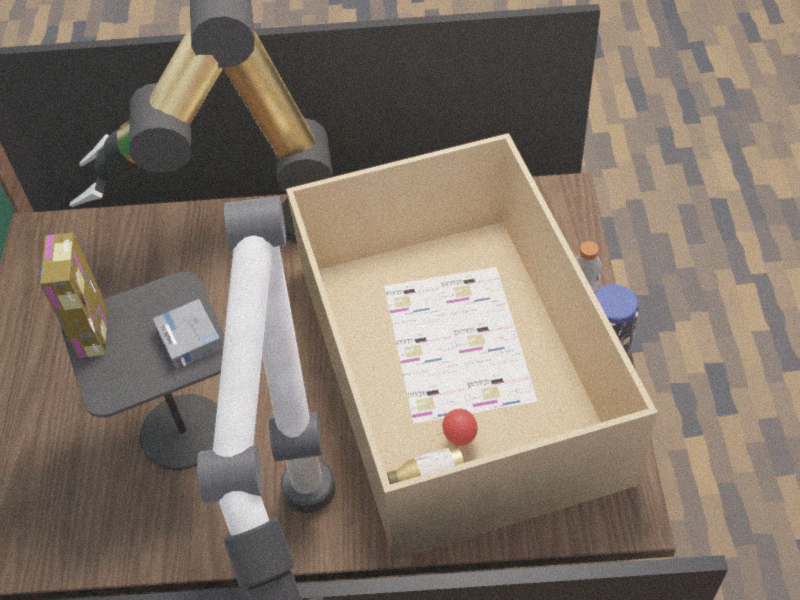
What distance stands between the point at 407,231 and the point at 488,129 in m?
0.337

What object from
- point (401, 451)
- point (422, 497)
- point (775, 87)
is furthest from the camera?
point (775, 87)

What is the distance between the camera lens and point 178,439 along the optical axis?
5.676 ft

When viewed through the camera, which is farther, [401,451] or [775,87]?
[775,87]

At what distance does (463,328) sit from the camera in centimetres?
184.5

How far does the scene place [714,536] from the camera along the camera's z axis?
2.446 metres

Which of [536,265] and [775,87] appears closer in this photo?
[536,265]

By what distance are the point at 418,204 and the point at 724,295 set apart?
131.7cm

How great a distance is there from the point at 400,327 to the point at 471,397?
0.192 metres

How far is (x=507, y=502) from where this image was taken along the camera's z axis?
5.091 ft

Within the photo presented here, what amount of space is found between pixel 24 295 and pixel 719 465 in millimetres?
1654

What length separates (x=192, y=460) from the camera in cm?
170.4

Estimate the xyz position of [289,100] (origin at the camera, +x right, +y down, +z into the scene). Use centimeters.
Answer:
(-18.6, -33.6, 175.9)

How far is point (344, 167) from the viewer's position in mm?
2195

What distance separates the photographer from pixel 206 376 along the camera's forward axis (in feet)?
4.896

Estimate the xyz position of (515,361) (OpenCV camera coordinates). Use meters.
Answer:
(0.198, 0.106, 1.796)

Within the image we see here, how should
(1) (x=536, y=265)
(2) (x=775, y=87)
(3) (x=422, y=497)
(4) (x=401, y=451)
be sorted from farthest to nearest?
(2) (x=775, y=87), (1) (x=536, y=265), (4) (x=401, y=451), (3) (x=422, y=497)

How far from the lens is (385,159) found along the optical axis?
7.159 feet

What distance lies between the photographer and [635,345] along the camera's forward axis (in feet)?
9.144

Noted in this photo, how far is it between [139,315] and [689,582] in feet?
2.842

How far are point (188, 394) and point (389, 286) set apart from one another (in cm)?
40.9

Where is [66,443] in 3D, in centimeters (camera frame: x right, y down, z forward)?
(-55.7, 24.0, 174.6)
